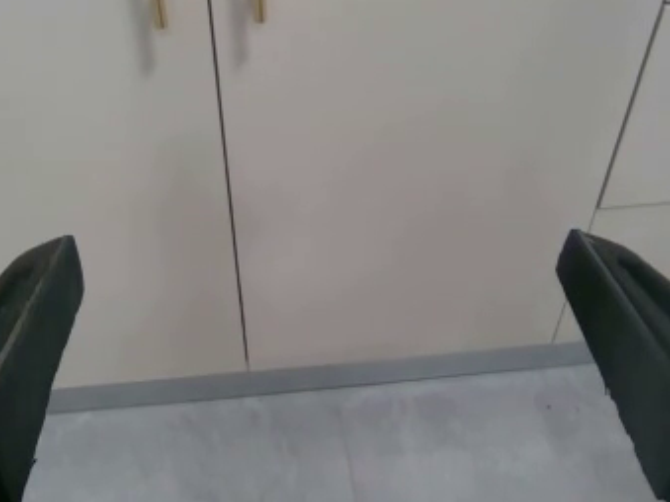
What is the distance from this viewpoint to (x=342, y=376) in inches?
37.96

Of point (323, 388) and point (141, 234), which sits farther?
point (323, 388)

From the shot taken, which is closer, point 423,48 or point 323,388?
point 423,48

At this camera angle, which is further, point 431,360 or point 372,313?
point 431,360

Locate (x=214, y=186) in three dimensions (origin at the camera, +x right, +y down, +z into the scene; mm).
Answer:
(-126, -66, 659)

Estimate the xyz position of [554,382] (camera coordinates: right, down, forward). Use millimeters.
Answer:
(329, 200, 987)

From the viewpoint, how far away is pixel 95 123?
1.935 feet

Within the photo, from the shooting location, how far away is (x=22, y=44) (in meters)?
0.53

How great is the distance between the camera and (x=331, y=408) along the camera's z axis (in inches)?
37.15

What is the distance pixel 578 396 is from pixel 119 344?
662 mm

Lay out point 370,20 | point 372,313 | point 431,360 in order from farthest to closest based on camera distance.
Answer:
point 431,360, point 372,313, point 370,20

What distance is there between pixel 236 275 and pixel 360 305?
0.17 meters

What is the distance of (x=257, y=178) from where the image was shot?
0.66 meters

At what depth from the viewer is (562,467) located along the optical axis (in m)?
0.88

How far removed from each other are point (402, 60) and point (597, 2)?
182mm

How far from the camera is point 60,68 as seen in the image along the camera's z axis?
551 millimetres

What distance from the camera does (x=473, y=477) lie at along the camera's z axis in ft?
2.86

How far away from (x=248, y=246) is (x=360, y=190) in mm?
139

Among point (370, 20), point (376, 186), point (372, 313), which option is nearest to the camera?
point (370, 20)

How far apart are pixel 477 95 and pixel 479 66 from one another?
30 millimetres

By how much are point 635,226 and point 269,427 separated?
1.798 feet

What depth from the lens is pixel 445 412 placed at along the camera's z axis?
3.108 ft

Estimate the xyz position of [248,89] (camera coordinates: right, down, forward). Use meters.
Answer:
(-0.082, -0.149, 0.599)
